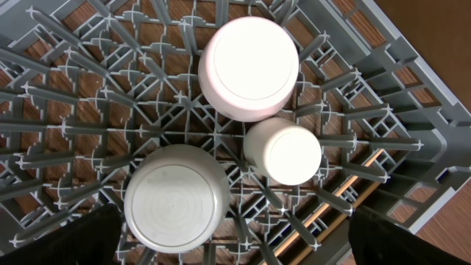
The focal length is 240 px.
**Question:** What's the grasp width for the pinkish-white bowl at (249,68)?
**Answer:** 10.0 cm

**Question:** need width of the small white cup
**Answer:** 5.6 cm

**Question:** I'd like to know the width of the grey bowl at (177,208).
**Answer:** 10.0 cm

